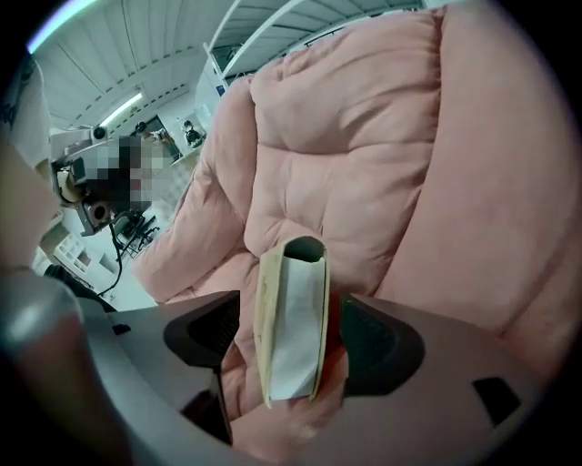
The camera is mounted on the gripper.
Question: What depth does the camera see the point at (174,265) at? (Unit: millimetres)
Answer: 306 millimetres or so.

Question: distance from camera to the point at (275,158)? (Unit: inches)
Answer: Its depth is about 10.6 inches.

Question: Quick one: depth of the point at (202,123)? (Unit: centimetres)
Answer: The point at (202,123) sits about 298.5 centimetres away.

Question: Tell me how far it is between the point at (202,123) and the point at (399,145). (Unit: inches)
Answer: That's roughly 193.2 inches.

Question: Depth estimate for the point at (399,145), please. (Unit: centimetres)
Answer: Depth: 10.4 centimetres.

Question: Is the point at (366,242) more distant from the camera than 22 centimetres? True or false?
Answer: False.

